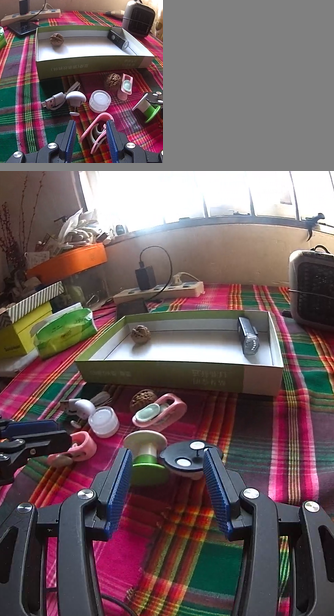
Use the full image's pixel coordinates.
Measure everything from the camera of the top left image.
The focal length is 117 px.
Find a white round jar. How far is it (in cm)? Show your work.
Location: (100, 101)
Opposite edges: (94, 112), (104, 91)
Size in the image = sqrt((104 - 94)^2 + (112 - 91)^2) = 23 px
Real size: about 3.2 cm
Depth = focal length * real size / size in the image = 117 * 3.2 / 23 = 16.3 cm
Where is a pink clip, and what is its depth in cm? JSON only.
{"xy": [97, 133], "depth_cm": 12.7}
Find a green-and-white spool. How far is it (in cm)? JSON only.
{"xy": [147, 108], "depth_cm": 14.9}
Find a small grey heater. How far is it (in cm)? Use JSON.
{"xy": [138, 18], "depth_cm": 32.1}
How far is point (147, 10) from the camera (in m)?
0.294
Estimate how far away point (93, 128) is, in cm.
13.0
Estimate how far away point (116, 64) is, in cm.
20.7
